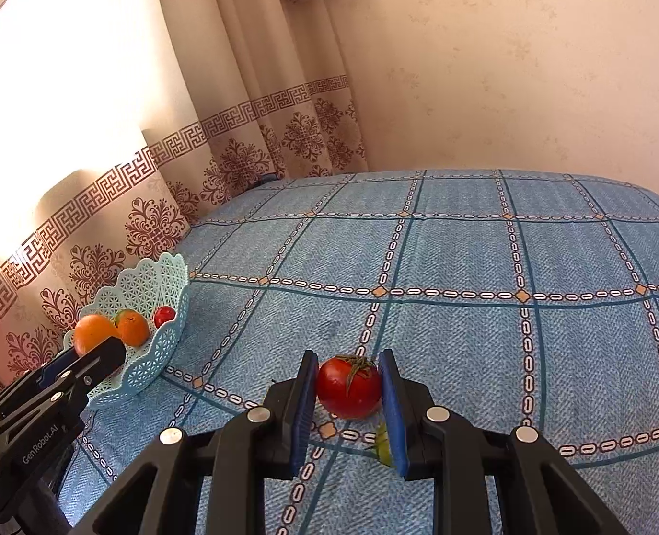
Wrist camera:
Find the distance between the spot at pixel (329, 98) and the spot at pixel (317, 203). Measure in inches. about 28.3 inches
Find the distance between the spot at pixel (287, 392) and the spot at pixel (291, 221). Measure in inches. about 13.0 inches
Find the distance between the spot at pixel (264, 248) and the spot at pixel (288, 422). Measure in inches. about 12.0 inches
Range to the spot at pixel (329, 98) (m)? about 0.934 meters
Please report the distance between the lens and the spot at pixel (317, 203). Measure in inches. about 16.9 inches
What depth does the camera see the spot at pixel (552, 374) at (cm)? about 14.9 centimeters
